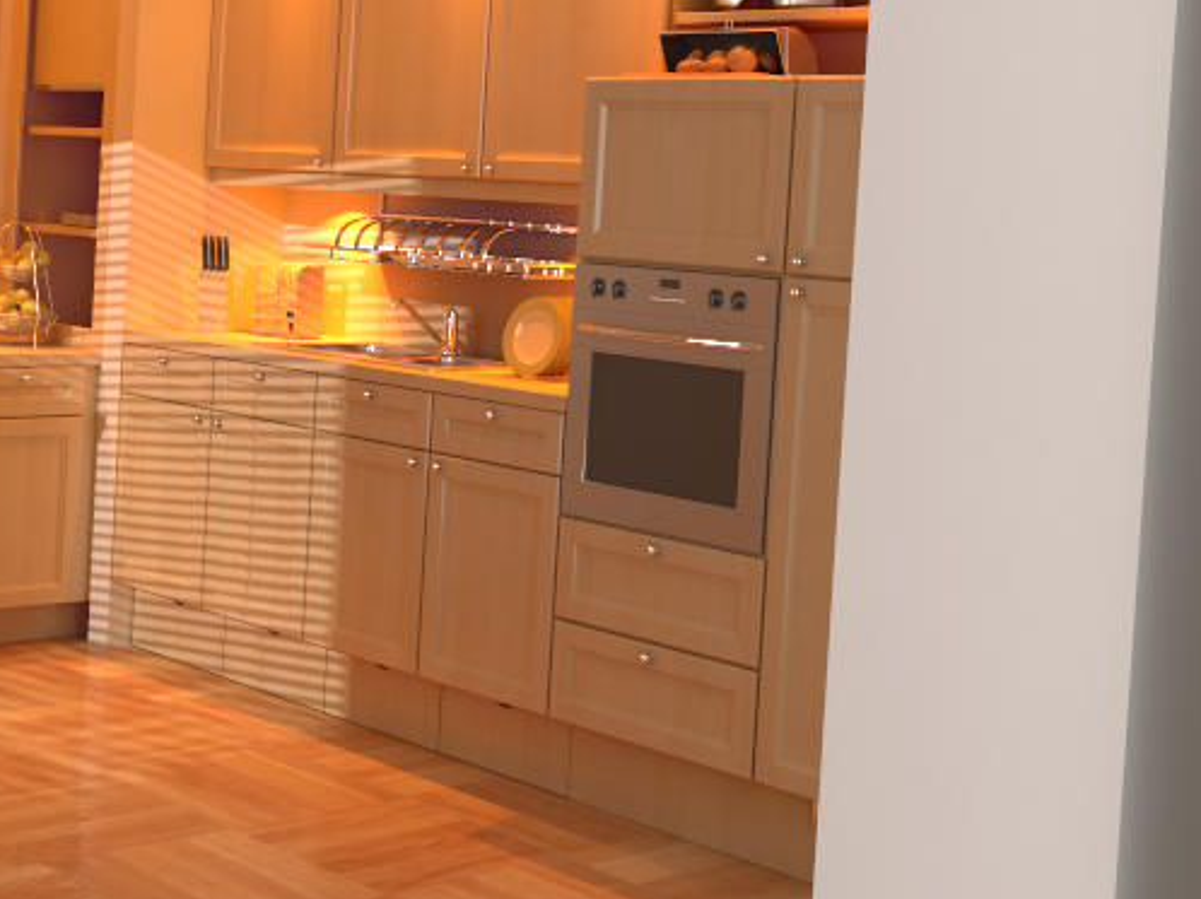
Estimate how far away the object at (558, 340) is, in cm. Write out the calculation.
Edges: (556, 296), (553, 373)
Real span ~ 19.3 cm
Apparent span = sqrt((556 - 553)**2 + (373 - 296)**2) = 77 px
Focal length ~ 2140 px
Distance from the camera = focal length * real span / apparent span = 2140 * 19.3 / 77 = 536.4 cm
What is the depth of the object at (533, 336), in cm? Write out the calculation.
Edges: (536, 296), (536, 375)
Real span ~ 19.9 cm
Apparent span = 375 - 296 = 79 px
Distance from the camera = focal length * real span / apparent span = 2140 * 19.9 / 79 = 539.1 cm
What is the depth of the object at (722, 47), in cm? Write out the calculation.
Edges: (648, 50), (814, 52)
Real span ~ 38.1 cm
Apparent span = sqrt((814 - 648)**2 + (52 - 50)**2) = 166 px
Distance from the camera = focal length * real span / apparent span = 2140 * 38.1 / 166 = 491.2 cm
